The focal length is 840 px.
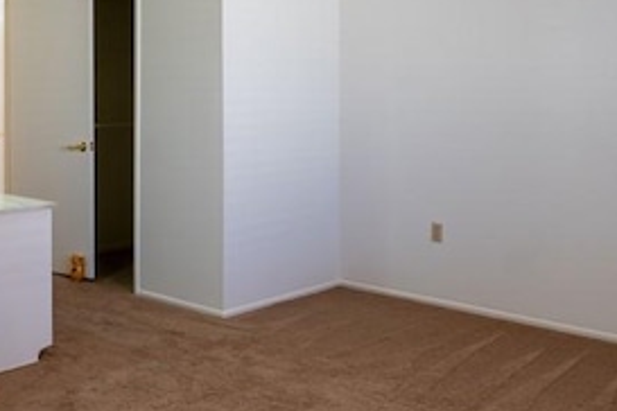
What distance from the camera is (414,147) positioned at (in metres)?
5.13

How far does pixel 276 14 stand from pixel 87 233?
194 cm

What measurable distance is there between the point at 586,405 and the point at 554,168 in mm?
1451

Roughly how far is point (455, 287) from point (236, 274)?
4.20 ft

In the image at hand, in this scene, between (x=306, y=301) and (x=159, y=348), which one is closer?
(x=159, y=348)

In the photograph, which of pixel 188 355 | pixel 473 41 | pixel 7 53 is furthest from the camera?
pixel 7 53

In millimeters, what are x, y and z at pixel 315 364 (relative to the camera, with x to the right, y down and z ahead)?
(18, 728, 3937)

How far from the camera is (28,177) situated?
5.77 m

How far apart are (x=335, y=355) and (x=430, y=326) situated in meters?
0.78

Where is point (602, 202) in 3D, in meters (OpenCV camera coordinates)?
(1.44, -0.02, 4.54)

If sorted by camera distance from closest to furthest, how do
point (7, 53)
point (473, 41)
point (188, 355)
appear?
1. point (188, 355)
2. point (473, 41)
3. point (7, 53)

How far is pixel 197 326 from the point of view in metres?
4.46

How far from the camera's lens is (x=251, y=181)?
4769 mm

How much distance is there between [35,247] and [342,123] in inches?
90.8

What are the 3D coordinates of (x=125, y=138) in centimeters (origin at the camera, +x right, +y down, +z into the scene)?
(-148, -54, 663)

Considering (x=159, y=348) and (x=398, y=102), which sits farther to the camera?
(x=398, y=102)

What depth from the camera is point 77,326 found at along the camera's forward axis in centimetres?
436

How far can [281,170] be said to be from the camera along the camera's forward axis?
4.96 meters

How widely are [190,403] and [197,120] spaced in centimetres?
183

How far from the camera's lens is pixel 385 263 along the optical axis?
5.31 meters

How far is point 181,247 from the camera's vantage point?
4.86 meters

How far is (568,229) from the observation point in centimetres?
465
